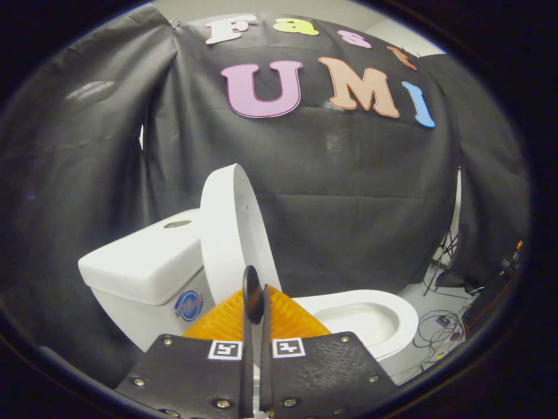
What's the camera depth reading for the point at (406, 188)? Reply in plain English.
Maybe 70.4 cm.

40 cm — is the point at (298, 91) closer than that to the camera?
nope

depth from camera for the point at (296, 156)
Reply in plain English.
The depth is 67.4 cm.

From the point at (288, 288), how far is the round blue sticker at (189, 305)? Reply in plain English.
Just about 69.6 cm.

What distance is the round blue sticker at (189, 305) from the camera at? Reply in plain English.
It's about 15.4 cm away.

